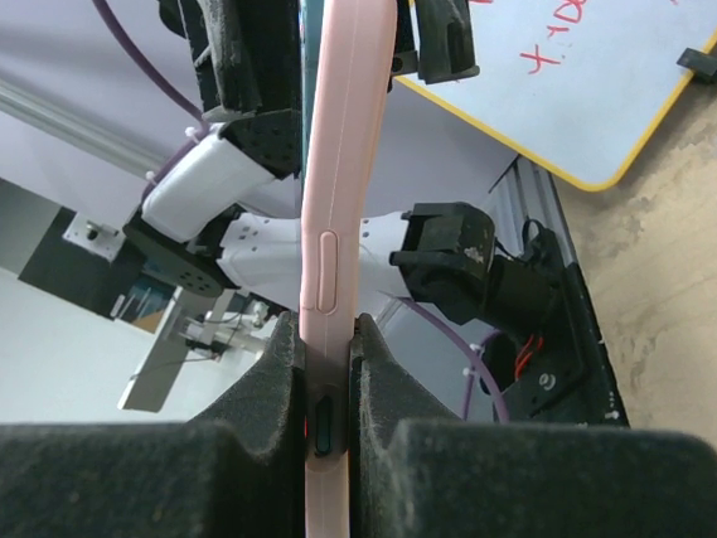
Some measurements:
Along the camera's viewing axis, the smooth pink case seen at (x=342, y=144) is 10 cm out.
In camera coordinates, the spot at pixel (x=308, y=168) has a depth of 11 cm.
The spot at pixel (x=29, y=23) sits 71 cm from the camera.
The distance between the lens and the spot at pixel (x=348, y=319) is 12 cm.
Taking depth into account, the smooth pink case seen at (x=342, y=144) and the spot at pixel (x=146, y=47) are 71 cm apart.
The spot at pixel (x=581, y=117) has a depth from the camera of 48 cm.
